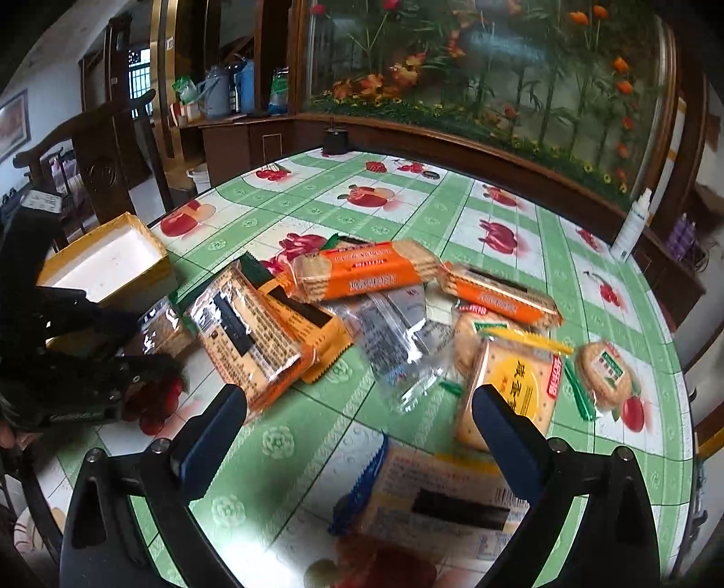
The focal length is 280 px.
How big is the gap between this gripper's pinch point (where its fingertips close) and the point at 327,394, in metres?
0.060

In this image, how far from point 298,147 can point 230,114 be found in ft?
1.751

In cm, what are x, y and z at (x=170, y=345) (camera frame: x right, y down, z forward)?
(-13.5, 2.8, 16.6)

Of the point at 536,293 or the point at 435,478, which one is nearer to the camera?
the point at 435,478

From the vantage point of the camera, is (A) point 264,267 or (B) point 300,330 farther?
(A) point 264,267

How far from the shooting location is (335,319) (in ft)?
0.665

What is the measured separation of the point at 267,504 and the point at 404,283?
17.5cm

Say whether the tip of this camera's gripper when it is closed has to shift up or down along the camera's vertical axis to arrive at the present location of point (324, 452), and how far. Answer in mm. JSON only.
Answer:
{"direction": "down", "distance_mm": 52}

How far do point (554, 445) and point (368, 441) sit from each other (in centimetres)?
11.8

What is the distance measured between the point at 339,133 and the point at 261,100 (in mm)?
1060

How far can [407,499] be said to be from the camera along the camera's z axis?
117mm

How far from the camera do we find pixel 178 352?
173 mm

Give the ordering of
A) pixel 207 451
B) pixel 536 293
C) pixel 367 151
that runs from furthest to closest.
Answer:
pixel 367 151 → pixel 536 293 → pixel 207 451

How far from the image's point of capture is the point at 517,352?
157 millimetres

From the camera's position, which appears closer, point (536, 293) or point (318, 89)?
point (536, 293)

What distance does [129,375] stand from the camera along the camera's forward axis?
124 mm

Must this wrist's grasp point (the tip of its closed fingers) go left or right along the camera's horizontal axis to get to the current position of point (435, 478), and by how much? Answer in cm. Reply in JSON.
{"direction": "right", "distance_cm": 4.0}

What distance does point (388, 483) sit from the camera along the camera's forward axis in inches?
4.86

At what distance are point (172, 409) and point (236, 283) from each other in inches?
4.12

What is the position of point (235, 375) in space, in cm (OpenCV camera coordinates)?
(-7.7, 4.3, 15.9)

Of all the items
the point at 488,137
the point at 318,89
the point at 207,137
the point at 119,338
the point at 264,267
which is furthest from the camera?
the point at 207,137

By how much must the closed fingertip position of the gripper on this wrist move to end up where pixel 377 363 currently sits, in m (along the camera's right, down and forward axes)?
(0.011, 0.000, 0.044)

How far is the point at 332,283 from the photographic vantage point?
0.194m

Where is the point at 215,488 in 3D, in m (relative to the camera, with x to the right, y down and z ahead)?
(-0.086, 0.109, 0.124)

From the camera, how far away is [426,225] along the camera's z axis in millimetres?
345

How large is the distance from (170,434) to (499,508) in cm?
21.0

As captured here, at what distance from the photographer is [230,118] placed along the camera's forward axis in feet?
3.752
